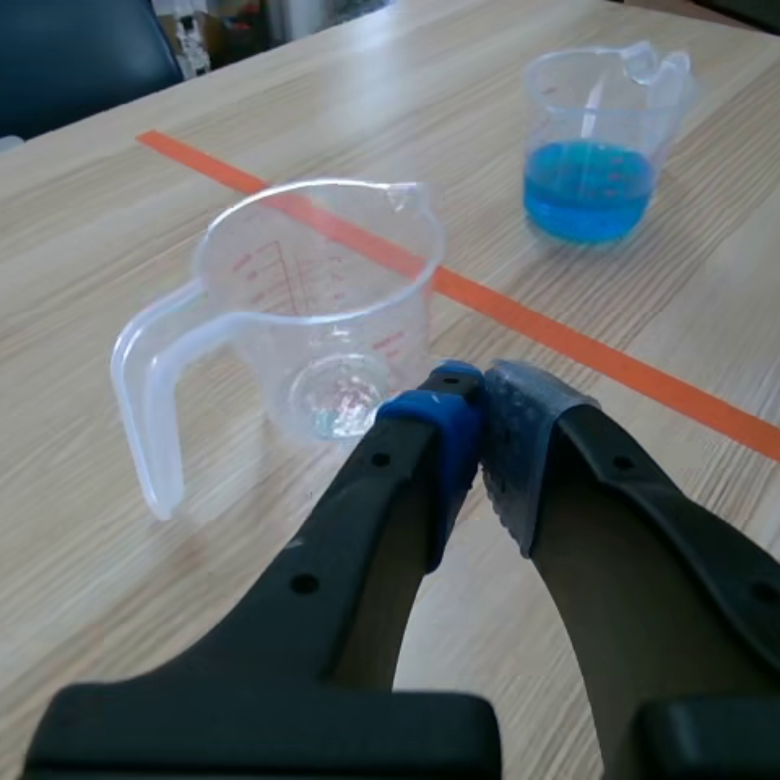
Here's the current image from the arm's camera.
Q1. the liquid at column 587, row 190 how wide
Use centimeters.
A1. The liquid at column 587, row 190: about 7.2cm.

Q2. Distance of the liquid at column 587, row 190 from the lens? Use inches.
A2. Approximately 14.0in.

